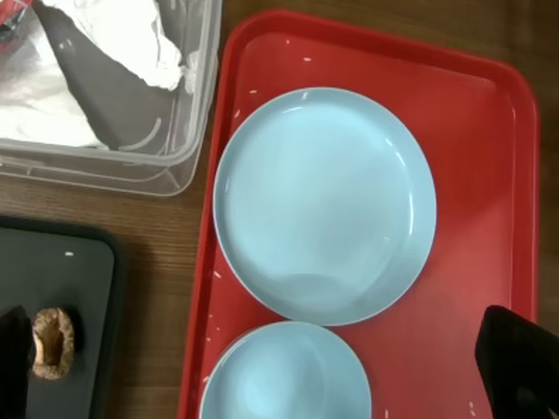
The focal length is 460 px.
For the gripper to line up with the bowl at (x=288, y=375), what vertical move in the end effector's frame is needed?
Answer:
Down by 21.8 cm
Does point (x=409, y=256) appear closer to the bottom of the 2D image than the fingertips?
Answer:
Nope
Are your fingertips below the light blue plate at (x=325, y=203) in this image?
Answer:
Yep
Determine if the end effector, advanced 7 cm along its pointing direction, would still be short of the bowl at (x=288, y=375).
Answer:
Yep
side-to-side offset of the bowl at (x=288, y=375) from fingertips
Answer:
Right by 2.2 cm
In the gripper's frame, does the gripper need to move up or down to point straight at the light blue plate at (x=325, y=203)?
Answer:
Down
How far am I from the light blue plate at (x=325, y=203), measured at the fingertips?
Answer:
28.3 cm
